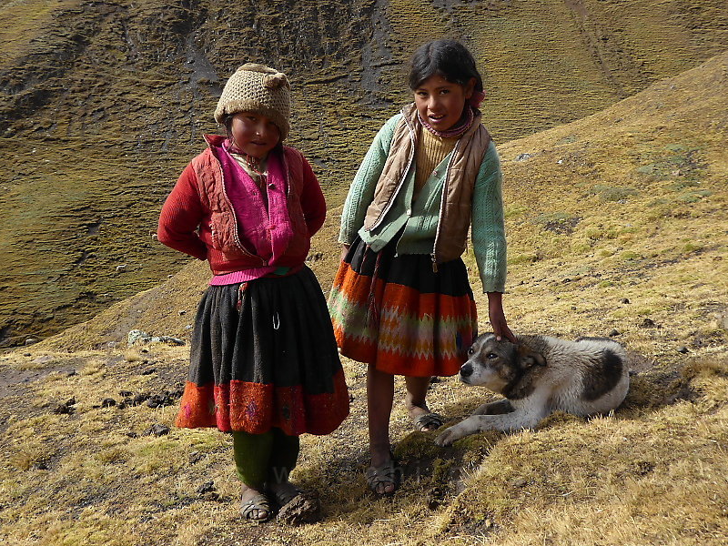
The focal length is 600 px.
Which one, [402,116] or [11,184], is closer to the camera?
[402,116]

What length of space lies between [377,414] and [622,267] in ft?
25.6

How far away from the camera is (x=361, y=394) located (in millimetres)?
6608

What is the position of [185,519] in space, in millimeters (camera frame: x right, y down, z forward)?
(-1325, 1826, 4477)

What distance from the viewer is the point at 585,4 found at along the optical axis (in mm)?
59132

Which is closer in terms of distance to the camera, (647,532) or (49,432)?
(647,532)

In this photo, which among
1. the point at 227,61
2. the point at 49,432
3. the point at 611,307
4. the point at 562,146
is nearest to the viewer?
the point at 49,432

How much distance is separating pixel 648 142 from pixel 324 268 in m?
9.70

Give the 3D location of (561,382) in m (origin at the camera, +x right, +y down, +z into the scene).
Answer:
(1.45, 0.80, 4.34)

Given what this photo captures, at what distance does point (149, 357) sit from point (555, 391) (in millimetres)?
6955

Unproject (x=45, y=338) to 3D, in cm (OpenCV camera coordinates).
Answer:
(-1172, 239, 2232)

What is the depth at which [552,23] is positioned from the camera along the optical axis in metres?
57.4

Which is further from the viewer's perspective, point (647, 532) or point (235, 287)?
point (235, 287)

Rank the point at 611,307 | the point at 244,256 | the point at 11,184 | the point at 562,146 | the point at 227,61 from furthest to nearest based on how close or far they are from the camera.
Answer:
the point at 227,61 > the point at 11,184 > the point at 562,146 > the point at 611,307 > the point at 244,256

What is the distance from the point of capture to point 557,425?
4208 millimetres

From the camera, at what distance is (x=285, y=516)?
4.06m

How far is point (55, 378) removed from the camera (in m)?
8.57

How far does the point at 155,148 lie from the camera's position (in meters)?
39.1

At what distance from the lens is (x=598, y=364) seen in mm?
4333

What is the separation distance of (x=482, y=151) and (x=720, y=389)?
243cm

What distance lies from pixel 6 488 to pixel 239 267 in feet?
11.4

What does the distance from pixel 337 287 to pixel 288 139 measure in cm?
3756

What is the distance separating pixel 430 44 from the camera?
147 inches
